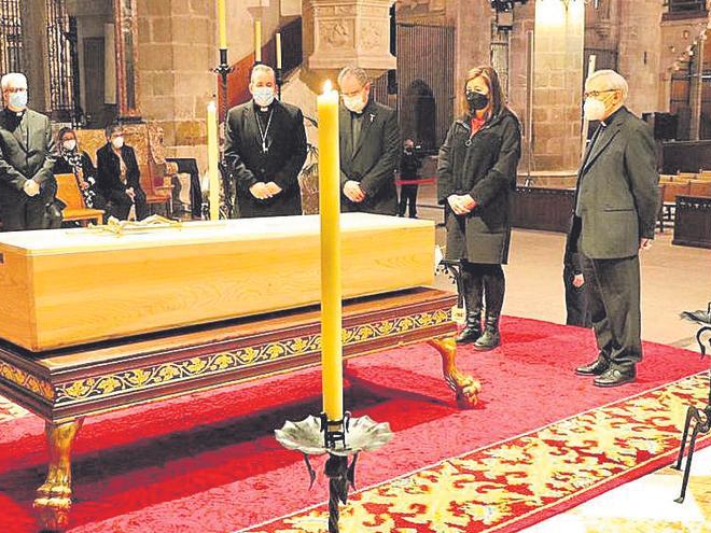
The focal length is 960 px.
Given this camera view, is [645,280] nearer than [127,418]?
No

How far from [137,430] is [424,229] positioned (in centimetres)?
156

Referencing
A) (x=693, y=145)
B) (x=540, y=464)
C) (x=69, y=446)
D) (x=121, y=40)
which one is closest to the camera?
(x=69, y=446)

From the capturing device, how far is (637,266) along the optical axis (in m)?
4.84

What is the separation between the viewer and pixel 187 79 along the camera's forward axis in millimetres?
11166

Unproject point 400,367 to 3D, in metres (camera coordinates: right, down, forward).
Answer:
(0.24, 0.55, 5.21)

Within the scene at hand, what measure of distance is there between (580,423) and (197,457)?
5.54ft

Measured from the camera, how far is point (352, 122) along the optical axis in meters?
5.68

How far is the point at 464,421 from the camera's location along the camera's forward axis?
4.29m

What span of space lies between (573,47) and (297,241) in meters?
10.7

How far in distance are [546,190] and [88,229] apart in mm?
9024

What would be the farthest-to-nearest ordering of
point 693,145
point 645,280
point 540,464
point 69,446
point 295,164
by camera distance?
point 693,145 → point 645,280 → point 295,164 → point 540,464 → point 69,446

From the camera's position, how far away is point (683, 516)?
3.37 metres

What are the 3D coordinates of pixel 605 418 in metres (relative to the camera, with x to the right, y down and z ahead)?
(1.13, 0.69, 4.35)

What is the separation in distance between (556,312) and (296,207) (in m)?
2.24

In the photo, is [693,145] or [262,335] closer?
[262,335]

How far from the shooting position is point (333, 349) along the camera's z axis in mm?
1724

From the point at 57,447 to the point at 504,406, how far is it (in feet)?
7.08

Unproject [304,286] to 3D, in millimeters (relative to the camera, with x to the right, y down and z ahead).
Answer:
(-211, 84, 3943)

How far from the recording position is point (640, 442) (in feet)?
13.3

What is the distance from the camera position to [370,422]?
6.36 ft

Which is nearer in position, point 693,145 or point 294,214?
point 294,214

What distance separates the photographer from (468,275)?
18.5 ft
